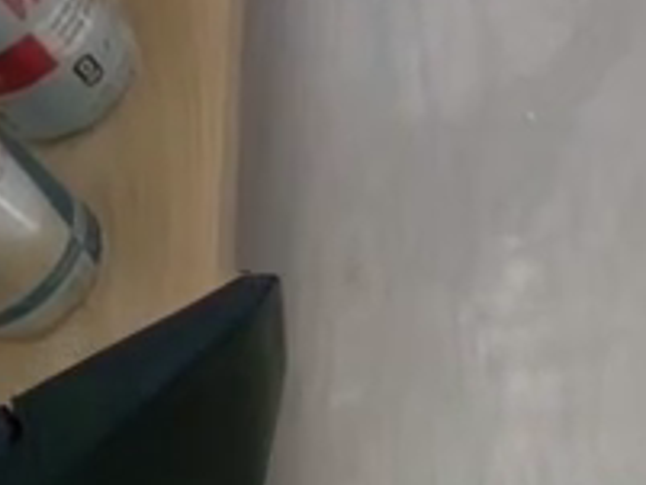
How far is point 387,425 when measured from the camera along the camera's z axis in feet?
1.131

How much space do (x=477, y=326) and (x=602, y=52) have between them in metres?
0.117

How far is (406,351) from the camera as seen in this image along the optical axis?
1.162 feet

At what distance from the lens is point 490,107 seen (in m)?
0.389

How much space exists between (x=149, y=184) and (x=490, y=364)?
12.9 centimetres

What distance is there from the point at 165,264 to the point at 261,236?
0.067 m

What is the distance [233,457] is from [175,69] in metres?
0.308

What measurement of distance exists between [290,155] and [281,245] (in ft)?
0.129

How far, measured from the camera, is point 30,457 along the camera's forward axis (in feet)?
0.239

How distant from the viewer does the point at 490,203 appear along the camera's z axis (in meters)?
0.368

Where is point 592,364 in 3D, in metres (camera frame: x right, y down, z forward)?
(0.085, 0.039, 0.324)

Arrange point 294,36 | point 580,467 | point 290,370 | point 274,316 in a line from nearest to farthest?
point 274,316
point 580,467
point 290,370
point 294,36

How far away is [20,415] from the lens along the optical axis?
80 millimetres

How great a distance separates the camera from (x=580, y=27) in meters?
0.390

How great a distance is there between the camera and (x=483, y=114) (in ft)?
1.274

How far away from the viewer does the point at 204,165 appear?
361 millimetres

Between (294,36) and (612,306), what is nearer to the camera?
(612,306)

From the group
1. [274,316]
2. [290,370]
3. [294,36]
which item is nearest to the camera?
[274,316]

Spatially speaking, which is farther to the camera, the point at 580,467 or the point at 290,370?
the point at 290,370

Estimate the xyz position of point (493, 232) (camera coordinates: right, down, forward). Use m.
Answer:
(0.060, -0.003, 0.362)

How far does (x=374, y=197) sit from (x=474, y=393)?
0.089 meters

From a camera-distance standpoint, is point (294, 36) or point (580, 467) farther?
point (294, 36)

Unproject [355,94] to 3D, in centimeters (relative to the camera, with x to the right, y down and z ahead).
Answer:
(1.4, -5.9, 41.8)
